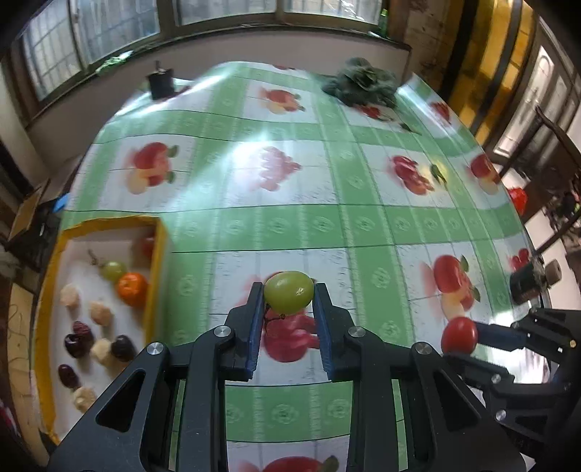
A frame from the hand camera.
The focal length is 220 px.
Ranking the surface at x=301, y=336 and the surface at x=298, y=183 by depth, the farther comes out as the surface at x=298, y=183.
From the surface at x=395, y=122 to the surface at x=379, y=317 it is four hundred six millimetres.
The estimated depth of the surface at x=334, y=187 from the camera is two hundred eighty-one millimetres.
The distance from the surface at x=301, y=336 to the surface at x=137, y=175 is three hundred one millimetres.
